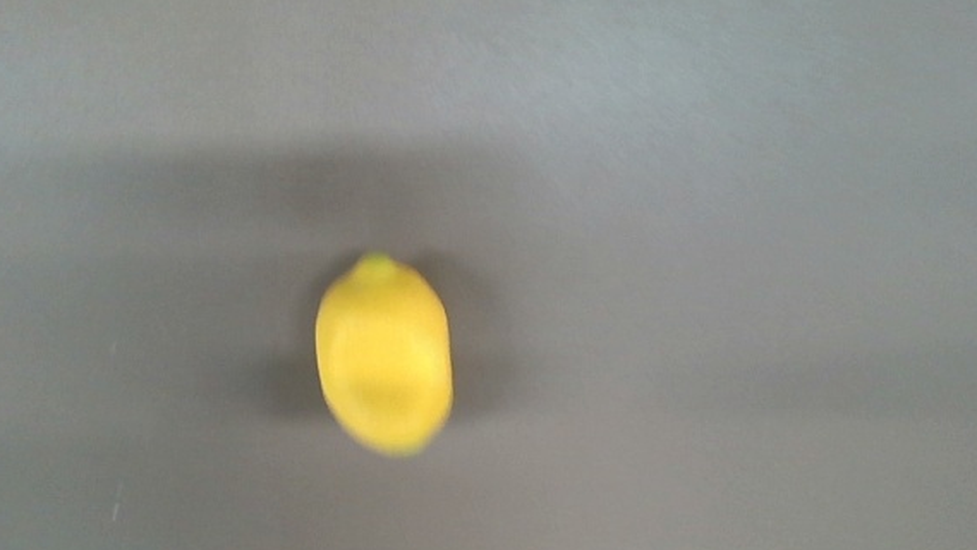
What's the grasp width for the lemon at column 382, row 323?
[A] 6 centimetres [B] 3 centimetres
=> A
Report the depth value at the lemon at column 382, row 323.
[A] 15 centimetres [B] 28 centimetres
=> B
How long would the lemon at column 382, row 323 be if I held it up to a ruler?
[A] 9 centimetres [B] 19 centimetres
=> A
